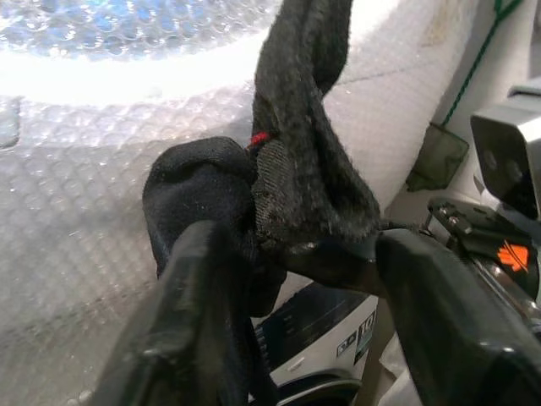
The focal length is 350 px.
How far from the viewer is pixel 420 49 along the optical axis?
0.857 feet

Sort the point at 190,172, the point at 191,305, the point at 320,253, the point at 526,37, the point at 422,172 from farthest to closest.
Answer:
the point at 422,172
the point at 526,37
the point at 190,172
the point at 320,253
the point at 191,305

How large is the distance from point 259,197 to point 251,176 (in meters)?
0.015

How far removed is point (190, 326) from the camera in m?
0.060

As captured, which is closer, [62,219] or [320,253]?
[320,253]

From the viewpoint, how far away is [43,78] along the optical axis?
5.48 inches

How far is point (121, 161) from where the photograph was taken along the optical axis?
0.159 m

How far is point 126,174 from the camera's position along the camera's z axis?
16.3 centimetres

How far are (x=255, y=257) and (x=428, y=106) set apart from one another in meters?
0.274

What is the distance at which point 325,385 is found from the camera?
1.489 feet

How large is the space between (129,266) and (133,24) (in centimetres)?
12.5

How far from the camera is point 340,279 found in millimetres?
120

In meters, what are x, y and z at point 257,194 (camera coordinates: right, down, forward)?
(-0.005, -0.003, 0.115)

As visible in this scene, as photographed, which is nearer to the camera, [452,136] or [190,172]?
[190,172]

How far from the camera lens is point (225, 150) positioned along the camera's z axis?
135mm

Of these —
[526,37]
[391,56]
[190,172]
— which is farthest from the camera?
[526,37]

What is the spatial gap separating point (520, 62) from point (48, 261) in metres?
0.483

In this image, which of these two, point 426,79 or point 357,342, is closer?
point 426,79

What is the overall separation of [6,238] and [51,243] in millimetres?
18

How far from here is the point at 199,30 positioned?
17.3 centimetres

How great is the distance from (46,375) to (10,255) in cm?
9.3

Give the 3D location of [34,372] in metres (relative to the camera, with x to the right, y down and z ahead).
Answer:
(-0.138, 0.098, 0.198)

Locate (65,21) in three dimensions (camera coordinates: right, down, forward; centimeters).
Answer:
(-8.8, -7.7, 14.5)
